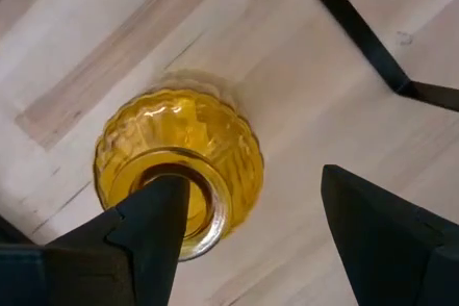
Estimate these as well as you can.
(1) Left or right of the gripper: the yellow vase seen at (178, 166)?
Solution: left
